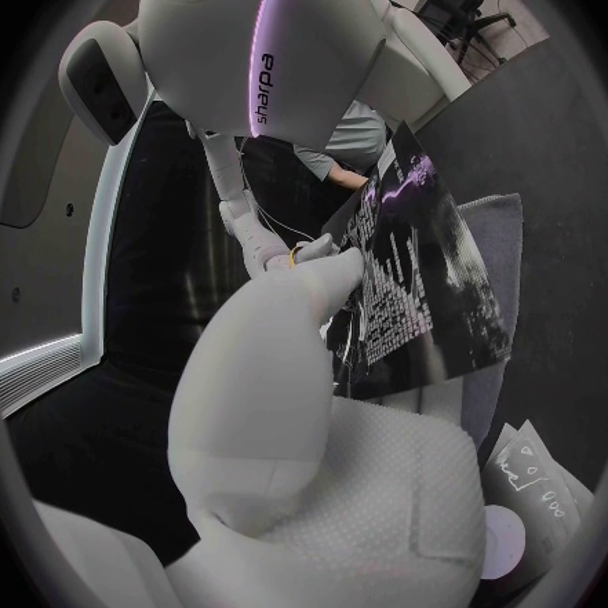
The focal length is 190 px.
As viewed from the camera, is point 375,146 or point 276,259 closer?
point 276,259

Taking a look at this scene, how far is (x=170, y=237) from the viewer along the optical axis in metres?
1.048

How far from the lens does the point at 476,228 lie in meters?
0.164

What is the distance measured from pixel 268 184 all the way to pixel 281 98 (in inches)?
38.88

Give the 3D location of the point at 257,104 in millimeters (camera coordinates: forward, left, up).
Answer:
(207, 70, 228)

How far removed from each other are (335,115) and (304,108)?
0.047 m

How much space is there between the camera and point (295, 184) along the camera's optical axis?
3.733ft

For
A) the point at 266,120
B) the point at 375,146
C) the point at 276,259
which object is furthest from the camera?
the point at 375,146

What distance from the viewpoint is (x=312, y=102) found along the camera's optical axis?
0.204 meters

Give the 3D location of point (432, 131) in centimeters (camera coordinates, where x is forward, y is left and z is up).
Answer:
(23.6, -23.0, 25.5)

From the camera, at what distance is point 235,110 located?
219mm

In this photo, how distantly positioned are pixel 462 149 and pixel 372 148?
854 mm

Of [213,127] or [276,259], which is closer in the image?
[213,127]

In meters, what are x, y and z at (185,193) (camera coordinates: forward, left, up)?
(1.006, 0.774, 0.570)

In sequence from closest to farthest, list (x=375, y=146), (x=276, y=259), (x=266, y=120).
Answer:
(x=266, y=120)
(x=276, y=259)
(x=375, y=146)

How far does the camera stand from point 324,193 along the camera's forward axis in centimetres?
118.6

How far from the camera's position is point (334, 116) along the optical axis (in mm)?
224

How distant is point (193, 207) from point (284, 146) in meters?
0.683

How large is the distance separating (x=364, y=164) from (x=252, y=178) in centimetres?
68.1

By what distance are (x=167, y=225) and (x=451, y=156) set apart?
141.6cm

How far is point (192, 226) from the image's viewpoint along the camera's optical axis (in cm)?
108.6

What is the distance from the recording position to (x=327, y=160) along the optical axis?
34.46 inches
